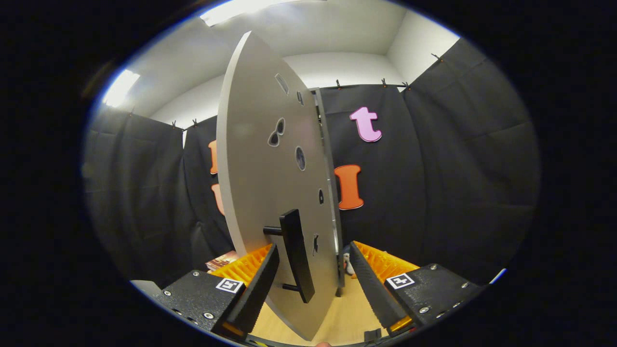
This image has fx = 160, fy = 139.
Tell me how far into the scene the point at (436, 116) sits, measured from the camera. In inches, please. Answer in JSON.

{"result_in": 25.4}

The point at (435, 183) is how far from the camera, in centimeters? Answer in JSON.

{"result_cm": 76.0}

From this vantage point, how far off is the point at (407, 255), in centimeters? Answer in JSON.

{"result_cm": 82.6}

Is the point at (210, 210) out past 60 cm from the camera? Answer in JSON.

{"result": true}

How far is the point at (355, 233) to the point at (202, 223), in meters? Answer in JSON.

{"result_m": 1.128}

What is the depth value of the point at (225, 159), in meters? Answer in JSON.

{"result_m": 0.121}

